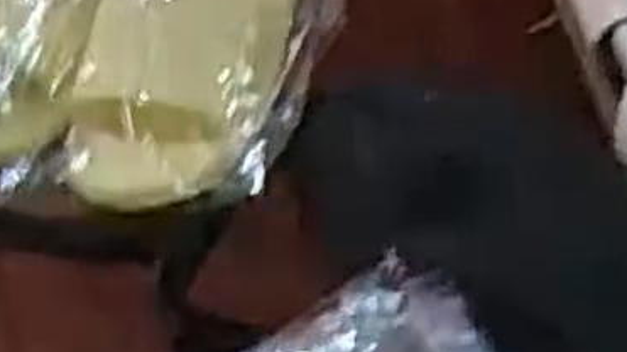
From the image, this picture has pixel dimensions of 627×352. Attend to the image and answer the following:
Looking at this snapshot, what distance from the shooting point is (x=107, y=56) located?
742mm

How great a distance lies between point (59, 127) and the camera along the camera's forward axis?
2.408 feet

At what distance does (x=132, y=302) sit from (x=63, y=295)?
0.038 m

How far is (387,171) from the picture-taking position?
682 millimetres

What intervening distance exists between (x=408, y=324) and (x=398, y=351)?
0.014 m

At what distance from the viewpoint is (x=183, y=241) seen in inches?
28.41

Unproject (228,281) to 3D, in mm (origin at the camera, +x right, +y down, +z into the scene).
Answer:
(-47, 59, 714)

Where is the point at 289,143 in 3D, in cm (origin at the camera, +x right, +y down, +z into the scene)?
(-1.3, -1.8, 71.7)

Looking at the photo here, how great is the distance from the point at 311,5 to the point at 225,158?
0.161 metres

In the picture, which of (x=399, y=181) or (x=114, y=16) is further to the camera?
(x=114, y=16)

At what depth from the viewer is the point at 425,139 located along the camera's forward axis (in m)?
0.675

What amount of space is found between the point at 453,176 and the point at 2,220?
0.249 metres

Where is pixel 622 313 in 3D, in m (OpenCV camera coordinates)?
(0.145, 0.065, 0.619)

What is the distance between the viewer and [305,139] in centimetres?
71.9

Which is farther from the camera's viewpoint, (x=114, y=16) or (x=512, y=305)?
(x=114, y=16)

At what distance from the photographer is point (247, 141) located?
67.3 cm

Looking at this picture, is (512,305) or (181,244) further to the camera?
(181,244)

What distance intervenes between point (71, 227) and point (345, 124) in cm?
16.4

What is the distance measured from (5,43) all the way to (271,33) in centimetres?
15.6

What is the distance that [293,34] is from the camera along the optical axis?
30.30 inches

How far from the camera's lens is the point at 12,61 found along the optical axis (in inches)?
28.97
